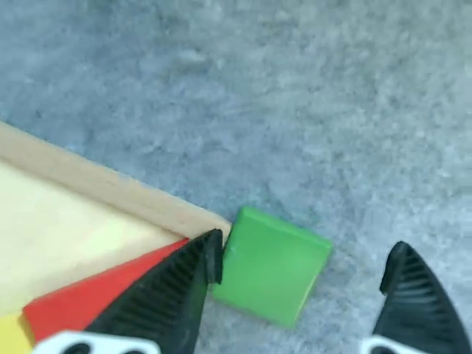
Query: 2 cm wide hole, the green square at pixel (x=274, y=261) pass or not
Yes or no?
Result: no
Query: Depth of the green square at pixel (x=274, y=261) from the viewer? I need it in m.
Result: 0.119 m
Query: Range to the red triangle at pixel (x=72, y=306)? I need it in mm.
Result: 122 mm
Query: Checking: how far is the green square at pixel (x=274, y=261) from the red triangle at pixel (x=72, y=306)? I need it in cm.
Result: 7.6 cm
